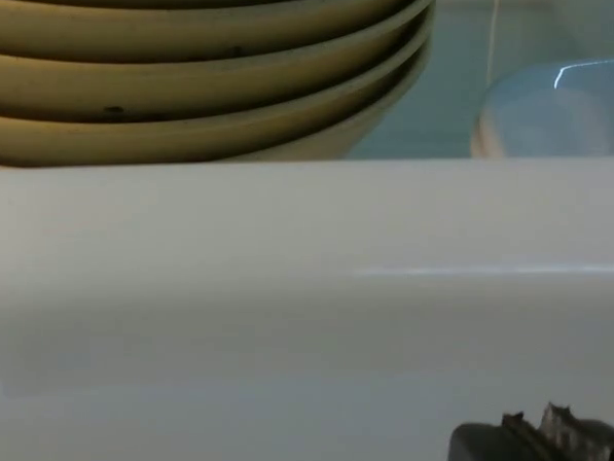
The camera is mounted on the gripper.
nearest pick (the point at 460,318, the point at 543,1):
The point at 460,318.
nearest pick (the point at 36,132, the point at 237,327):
The point at 237,327.
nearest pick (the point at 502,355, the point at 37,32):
The point at 502,355.
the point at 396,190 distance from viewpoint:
5 inches.
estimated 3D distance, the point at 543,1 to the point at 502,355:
17 inches.
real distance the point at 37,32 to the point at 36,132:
1 inch.
